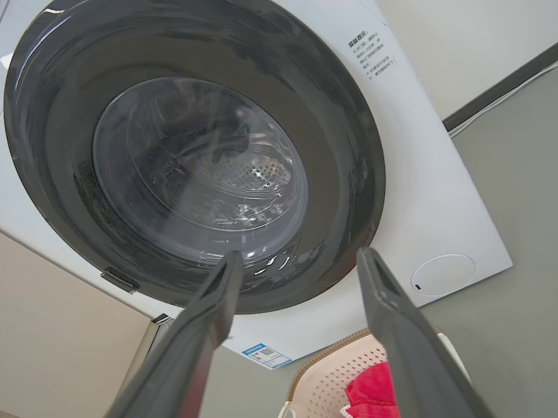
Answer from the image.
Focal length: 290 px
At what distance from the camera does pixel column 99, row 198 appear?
approximately 43 cm
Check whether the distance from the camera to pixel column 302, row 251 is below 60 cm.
yep
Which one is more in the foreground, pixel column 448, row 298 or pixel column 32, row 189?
pixel column 32, row 189
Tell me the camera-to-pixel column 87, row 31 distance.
approximately 26 cm
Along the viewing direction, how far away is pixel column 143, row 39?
approximately 27 cm
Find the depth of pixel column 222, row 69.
approximately 27 cm
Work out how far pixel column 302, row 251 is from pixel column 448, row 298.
approximately 31 cm
